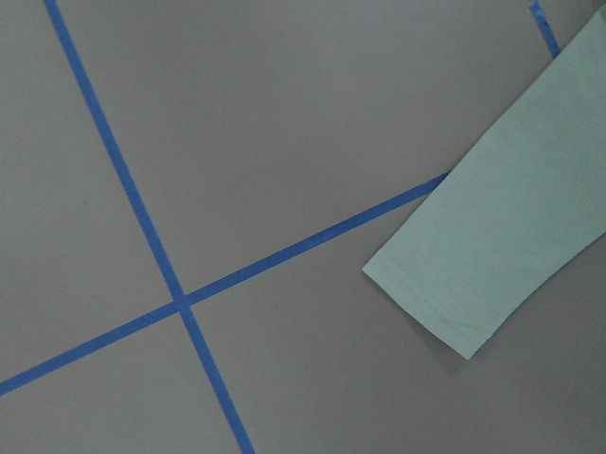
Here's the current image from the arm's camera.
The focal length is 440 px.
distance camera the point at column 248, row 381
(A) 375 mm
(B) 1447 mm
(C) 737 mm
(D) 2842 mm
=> A
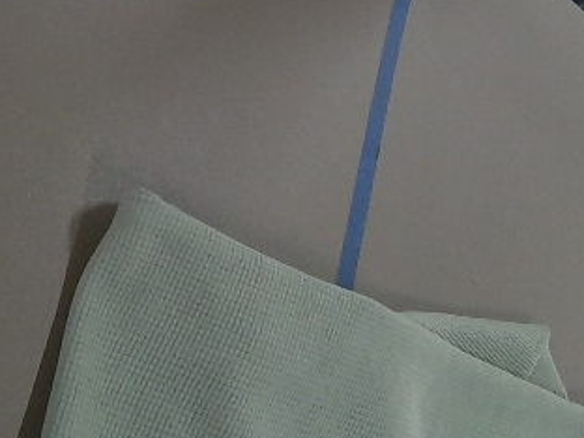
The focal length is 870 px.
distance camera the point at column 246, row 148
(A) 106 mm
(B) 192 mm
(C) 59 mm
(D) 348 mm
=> D
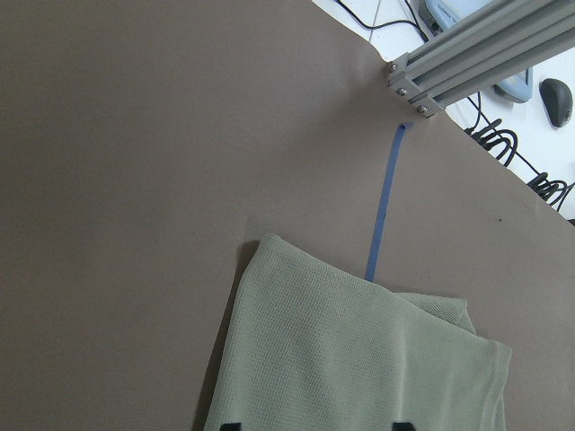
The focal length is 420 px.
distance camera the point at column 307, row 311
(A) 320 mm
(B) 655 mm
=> A
